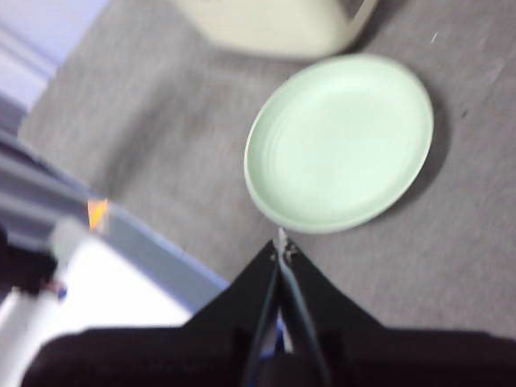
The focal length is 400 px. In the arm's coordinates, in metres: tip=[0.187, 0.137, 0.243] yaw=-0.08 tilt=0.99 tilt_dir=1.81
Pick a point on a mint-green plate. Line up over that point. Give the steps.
Mint-green plate: pixel (342, 142)
Where the gripper would land: (406, 347)
Error right in the image ≈ -0.033 m
Error up in the image ≈ 0.199 m
Image right, in the arm's axes = (cos(yaw), sin(yaw)) = (cos(-0.08), sin(-0.08)) = (0.997, -0.080)
Image up, in the arm's axes = (-sin(yaw), cos(yaw)) = (0.080, 0.997)
Move = error right * image right + error up * image up = -0.033 * (0.997, -0.080) + 0.199 * (0.080, 0.997) = (-0.017, 0.201) m
Target = tip + move = (0.187, 0.137) + (-0.017, 0.201) = (0.170, 0.338) m
Distance to move = sqrt((-0.017)^2 + 0.201^2) = 0.202 m
Lined up to begin with (within 0.02 m)? 0.202 >= 0.02, so no
